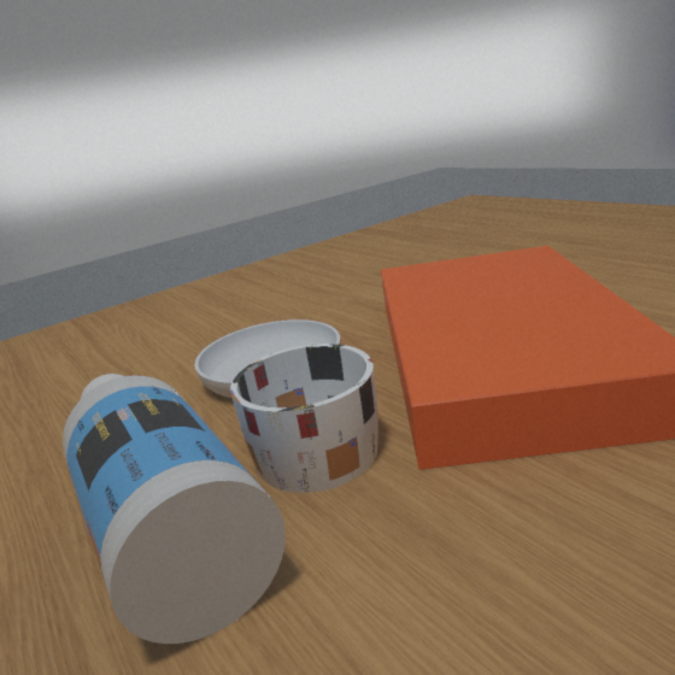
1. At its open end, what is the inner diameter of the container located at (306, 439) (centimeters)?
About 6.2 centimeters
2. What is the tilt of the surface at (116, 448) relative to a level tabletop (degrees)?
About 23 deg
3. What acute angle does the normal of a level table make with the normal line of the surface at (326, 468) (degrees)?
About 84 deg
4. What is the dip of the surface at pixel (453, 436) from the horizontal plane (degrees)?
About 90 deg
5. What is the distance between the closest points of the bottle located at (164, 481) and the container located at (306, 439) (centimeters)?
About 1.4 centimeters
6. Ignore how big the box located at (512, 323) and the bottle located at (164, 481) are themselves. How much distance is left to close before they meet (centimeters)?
About 7.6 centimeters
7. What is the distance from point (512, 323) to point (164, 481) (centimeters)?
About 20.7 centimeters
